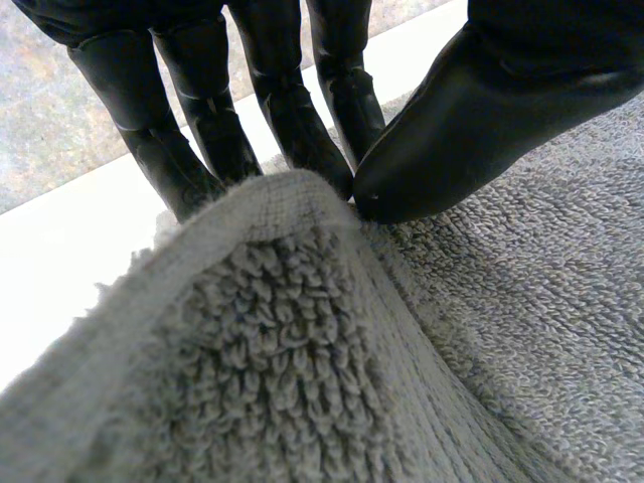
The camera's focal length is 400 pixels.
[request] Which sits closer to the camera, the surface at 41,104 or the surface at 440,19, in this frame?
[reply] the surface at 41,104
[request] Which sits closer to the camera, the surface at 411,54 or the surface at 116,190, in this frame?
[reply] the surface at 116,190
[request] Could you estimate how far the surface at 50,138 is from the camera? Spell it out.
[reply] fifty-six centimetres
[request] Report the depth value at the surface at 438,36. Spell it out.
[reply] sixty-two centimetres
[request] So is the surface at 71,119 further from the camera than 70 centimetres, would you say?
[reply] nope
